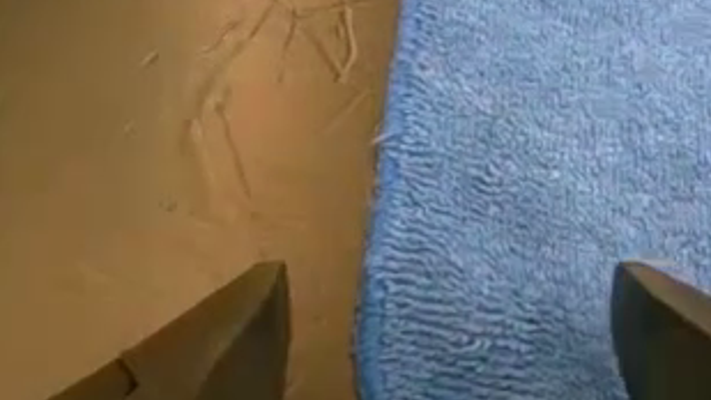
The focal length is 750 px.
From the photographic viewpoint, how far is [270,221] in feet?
0.377

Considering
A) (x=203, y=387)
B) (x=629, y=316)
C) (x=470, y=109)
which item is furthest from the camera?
(x=470, y=109)

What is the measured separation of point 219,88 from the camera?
121mm

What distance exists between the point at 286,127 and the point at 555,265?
0.157 ft

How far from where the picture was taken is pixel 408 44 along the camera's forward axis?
126 millimetres

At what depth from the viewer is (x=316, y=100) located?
122 millimetres

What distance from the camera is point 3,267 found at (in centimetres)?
10.8

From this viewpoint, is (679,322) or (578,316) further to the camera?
(578,316)

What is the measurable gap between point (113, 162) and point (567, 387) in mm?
76

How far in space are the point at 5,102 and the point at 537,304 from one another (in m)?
0.087

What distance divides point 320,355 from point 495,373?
0.026 meters

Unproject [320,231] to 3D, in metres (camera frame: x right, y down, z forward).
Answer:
(-0.005, 0.005, 0.115)

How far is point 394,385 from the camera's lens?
108 millimetres

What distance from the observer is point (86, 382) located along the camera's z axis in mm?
72

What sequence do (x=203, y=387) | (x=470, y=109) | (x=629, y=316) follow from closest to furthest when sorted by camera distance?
1. (x=203, y=387)
2. (x=629, y=316)
3. (x=470, y=109)

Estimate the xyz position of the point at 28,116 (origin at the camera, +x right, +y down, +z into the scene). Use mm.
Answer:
(-50, -13, 115)

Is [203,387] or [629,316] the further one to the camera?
[629,316]

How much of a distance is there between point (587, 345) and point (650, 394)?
18 mm

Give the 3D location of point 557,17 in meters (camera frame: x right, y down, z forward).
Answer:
(0.036, -0.032, 0.129)

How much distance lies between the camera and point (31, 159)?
113 mm

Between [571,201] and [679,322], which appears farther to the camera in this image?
[571,201]

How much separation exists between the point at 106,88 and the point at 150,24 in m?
0.013

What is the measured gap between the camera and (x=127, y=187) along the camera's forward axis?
0.373 feet
